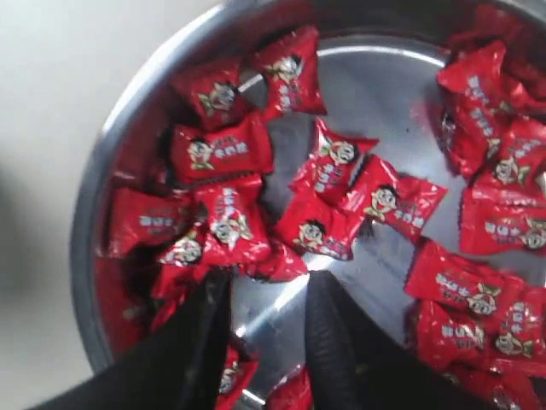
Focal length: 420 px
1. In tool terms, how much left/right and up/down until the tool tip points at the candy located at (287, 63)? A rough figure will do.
Right 1 centimetre, up 6 centimetres.
